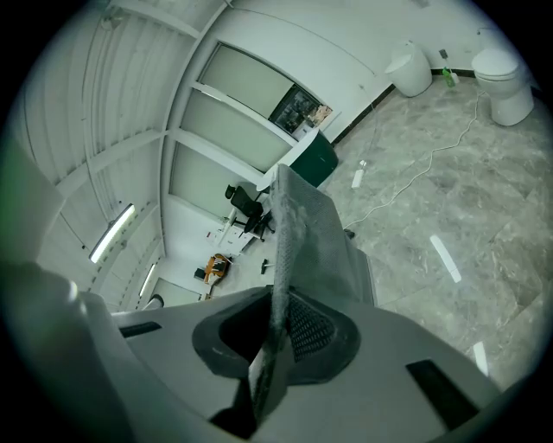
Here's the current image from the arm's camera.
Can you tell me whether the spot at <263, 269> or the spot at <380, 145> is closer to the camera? the spot at <380, 145>
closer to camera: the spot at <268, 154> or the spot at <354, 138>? the spot at <354, 138>
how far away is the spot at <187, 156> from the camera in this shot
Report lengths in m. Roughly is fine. around 2.2 m
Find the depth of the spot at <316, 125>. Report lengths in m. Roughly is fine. around 1.8 m
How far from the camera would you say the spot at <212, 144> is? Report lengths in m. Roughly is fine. around 2.1 m
